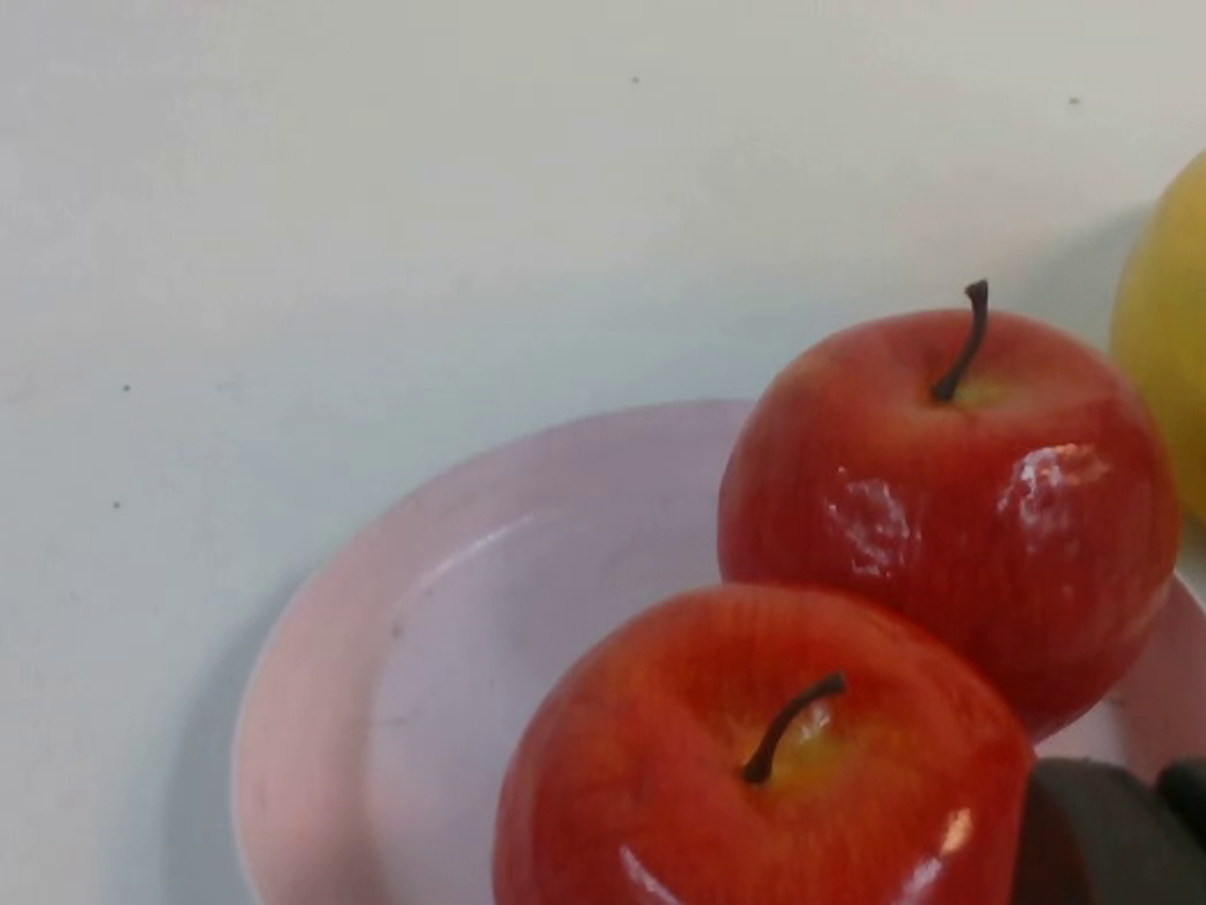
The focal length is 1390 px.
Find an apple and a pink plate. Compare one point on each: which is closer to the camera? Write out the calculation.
Apple: at (956, 472), depth ~ 21.9 cm
Pink plate: at (405, 671), depth ~ 29.3 cm
Compare the depths: 21.9 < 29.3
Answer: apple
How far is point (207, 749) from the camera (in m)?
0.285
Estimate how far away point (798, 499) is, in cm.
23.1
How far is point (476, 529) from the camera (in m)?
0.316
